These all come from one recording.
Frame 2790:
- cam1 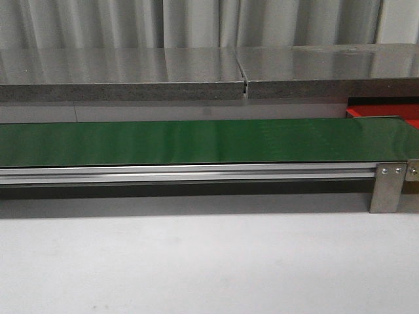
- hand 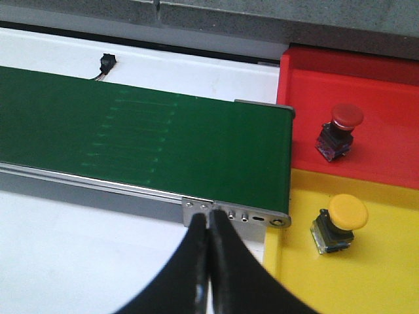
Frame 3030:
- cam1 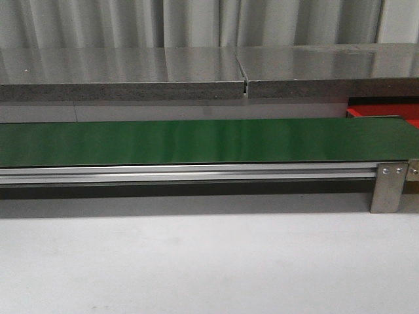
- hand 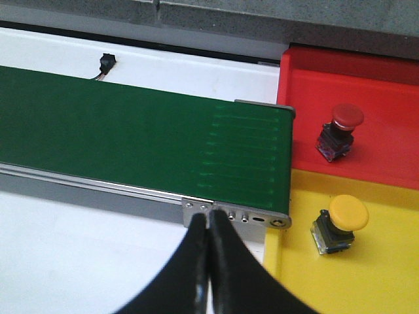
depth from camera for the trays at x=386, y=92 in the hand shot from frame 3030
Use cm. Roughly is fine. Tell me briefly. The depth is 53 centimetres.
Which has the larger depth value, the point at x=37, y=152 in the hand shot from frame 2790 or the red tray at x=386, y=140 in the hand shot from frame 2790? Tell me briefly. The farther one is the red tray at x=386, y=140 in the hand shot from frame 2790.
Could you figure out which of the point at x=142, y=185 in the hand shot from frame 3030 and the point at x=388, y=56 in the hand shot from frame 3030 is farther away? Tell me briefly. It's the point at x=388, y=56 in the hand shot from frame 3030.
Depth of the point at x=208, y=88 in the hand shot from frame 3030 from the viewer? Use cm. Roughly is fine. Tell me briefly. Estimated at 53 centimetres.
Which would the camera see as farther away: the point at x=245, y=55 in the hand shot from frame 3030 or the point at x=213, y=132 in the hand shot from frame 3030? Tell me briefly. The point at x=245, y=55 in the hand shot from frame 3030, I'd say.
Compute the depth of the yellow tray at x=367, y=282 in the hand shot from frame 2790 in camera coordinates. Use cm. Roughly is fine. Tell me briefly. Somewhere near 35 centimetres.
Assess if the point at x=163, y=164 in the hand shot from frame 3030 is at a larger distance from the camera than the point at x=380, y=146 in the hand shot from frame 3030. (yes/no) no
